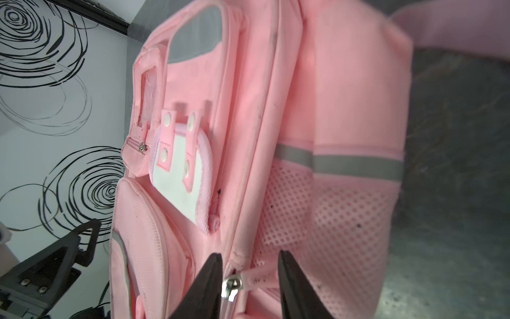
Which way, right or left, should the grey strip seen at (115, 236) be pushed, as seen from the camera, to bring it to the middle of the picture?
right

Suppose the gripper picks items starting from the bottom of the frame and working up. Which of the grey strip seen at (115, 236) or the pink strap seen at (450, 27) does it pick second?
the pink strap

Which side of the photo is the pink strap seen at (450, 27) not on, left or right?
left

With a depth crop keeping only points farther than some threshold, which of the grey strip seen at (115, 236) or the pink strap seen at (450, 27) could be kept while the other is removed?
the grey strip

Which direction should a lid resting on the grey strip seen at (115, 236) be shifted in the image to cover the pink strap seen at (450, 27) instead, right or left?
right

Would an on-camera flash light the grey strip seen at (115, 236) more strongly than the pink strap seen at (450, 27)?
no

